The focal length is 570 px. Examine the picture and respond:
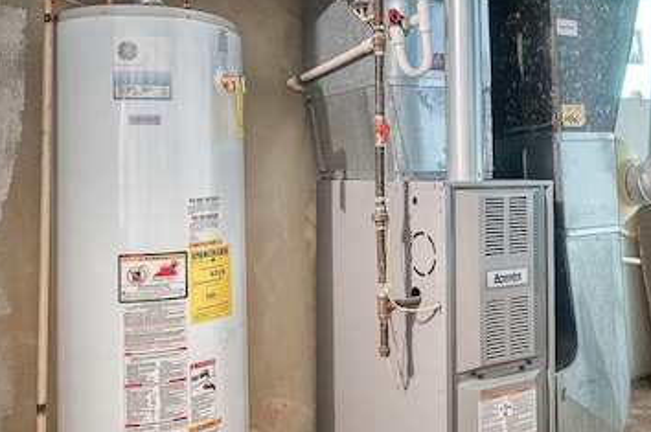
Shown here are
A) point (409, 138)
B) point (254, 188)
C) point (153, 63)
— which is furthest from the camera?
point (254, 188)

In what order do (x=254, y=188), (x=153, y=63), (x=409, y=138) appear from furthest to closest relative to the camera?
(x=254, y=188) > (x=409, y=138) > (x=153, y=63)

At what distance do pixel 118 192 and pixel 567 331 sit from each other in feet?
4.83

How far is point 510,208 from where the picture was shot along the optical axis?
1.58 metres

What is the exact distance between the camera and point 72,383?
1554 millimetres

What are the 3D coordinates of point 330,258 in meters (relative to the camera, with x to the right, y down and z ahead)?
(0.02, 0.15, 2.09)

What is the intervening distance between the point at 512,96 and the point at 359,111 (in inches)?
23.7

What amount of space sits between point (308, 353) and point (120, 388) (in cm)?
86

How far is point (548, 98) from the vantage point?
6.11 ft

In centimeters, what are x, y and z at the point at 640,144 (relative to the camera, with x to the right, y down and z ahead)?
(176, -40, 309)

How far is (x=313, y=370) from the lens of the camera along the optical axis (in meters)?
2.26

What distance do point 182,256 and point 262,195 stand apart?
631 millimetres

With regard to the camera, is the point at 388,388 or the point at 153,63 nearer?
the point at 153,63

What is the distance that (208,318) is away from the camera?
1584 millimetres

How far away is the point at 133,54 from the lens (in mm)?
1440

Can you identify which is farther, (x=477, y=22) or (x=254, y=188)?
(x=254, y=188)

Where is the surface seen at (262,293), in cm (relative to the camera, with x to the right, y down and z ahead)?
(-23, 28, 214)

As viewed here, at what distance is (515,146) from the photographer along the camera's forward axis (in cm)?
201

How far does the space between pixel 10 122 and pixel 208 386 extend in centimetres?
100

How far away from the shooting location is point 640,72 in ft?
10.2

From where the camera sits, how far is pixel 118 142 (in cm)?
147

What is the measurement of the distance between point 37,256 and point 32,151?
33cm

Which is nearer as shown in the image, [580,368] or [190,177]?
[190,177]
